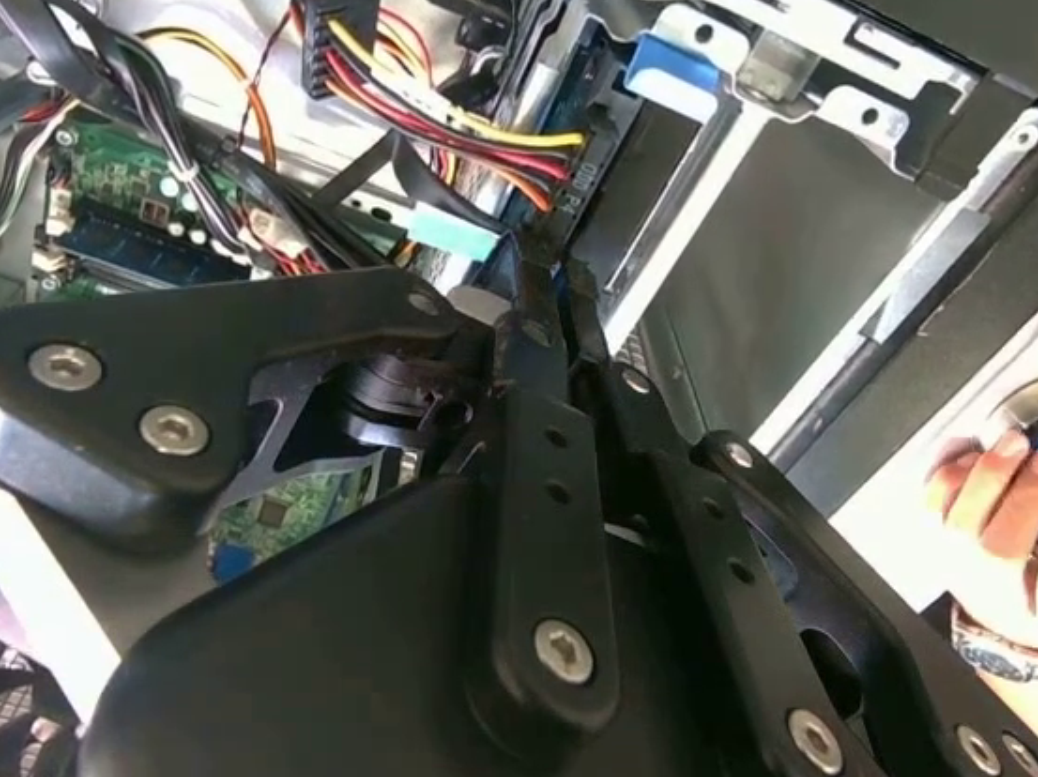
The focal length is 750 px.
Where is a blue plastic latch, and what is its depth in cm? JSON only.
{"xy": [672, 77], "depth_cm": 12.9}
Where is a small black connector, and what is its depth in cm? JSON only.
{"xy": [348, 4], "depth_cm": 15.1}
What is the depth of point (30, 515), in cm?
6.5
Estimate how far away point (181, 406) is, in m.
0.073
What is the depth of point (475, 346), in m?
0.117
